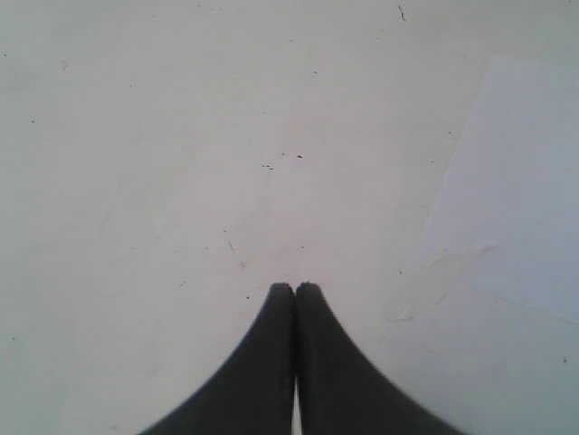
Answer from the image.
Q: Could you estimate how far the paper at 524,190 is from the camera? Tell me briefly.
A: The paper at 524,190 lies at roughly 279 millimetres from the camera.
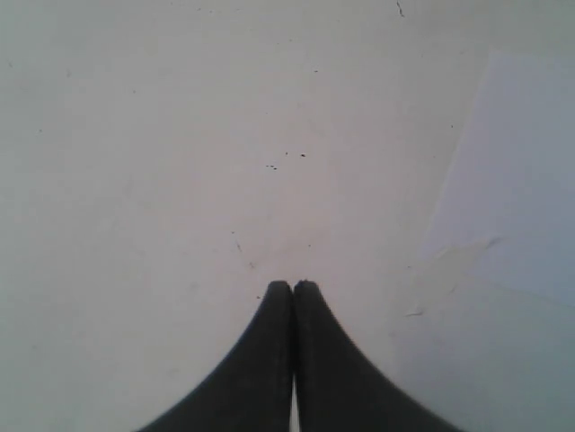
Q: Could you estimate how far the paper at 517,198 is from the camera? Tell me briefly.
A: The paper at 517,198 lies at roughly 269 millimetres from the camera.
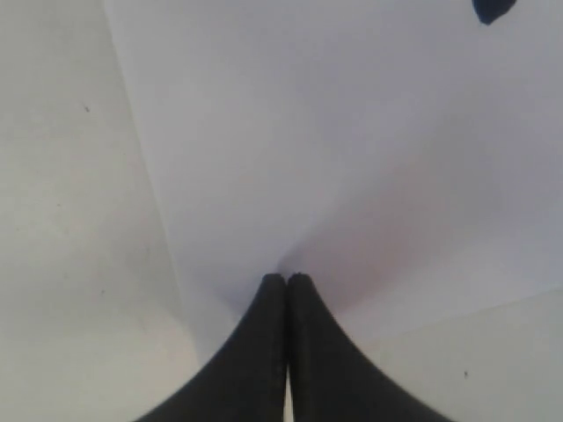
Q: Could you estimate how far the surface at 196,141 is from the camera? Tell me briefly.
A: The surface at 196,141 lies at roughly 116 millimetres from the camera.
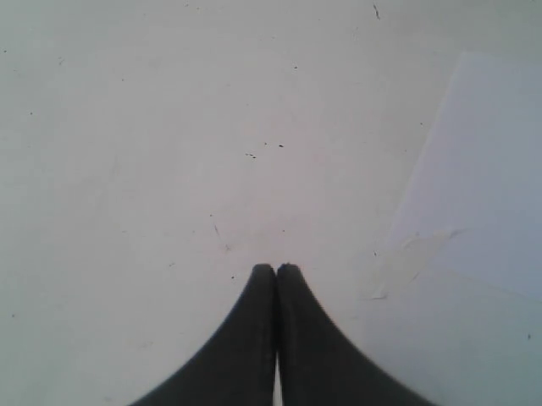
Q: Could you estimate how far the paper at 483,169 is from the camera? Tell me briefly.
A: The paper at 483,169 lies at roughly 285 millimetres from the camera.
